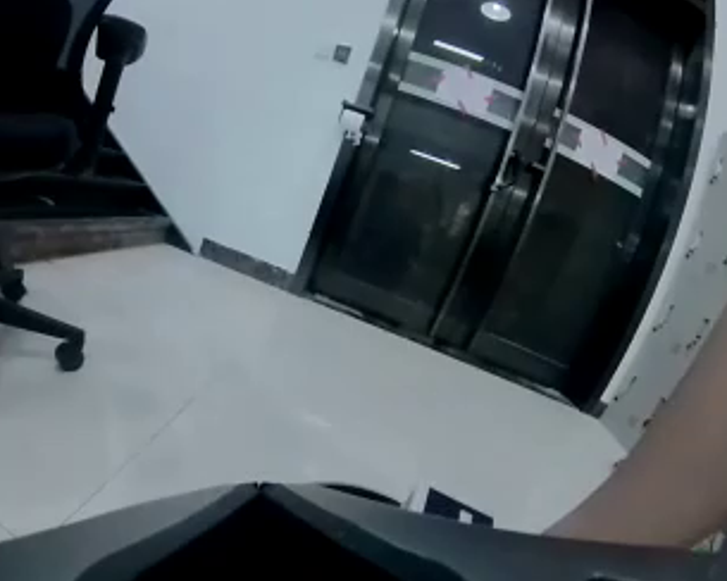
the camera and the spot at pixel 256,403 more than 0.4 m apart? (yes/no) yes
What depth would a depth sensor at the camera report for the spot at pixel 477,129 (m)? 1.8
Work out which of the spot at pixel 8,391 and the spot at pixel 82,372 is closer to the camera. spot at pixel 8,391
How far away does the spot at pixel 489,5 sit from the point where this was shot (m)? 1.7
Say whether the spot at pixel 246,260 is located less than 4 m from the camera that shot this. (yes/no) yes
